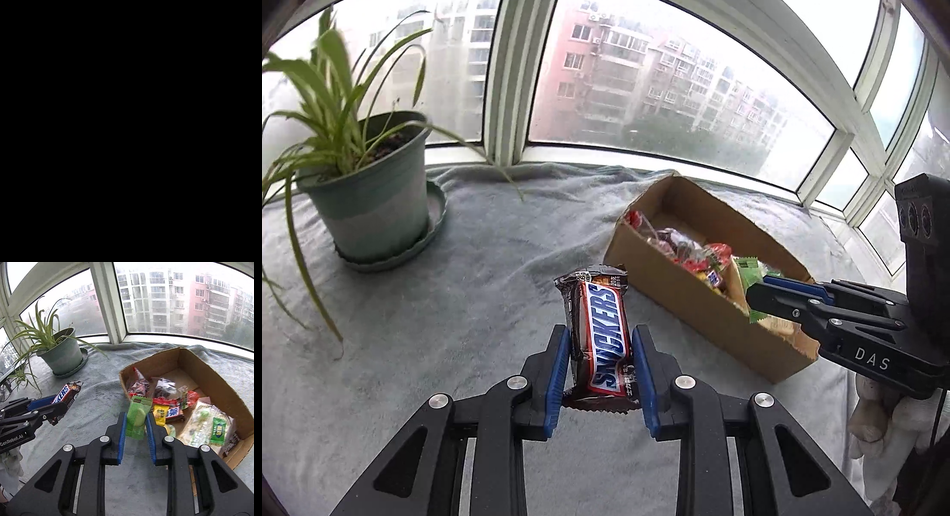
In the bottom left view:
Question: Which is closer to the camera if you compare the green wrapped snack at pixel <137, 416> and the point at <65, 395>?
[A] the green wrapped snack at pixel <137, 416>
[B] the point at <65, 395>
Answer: [A]

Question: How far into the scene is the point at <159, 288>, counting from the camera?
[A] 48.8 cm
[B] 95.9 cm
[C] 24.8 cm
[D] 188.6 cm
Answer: [C]

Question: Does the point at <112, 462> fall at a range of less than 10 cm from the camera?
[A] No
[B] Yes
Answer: [B]

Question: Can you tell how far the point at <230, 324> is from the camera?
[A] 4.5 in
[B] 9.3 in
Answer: [B]

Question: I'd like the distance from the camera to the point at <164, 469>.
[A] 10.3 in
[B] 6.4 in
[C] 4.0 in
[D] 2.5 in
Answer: [B]

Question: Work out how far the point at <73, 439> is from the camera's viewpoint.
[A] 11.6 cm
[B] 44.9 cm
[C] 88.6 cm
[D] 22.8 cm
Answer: [D]

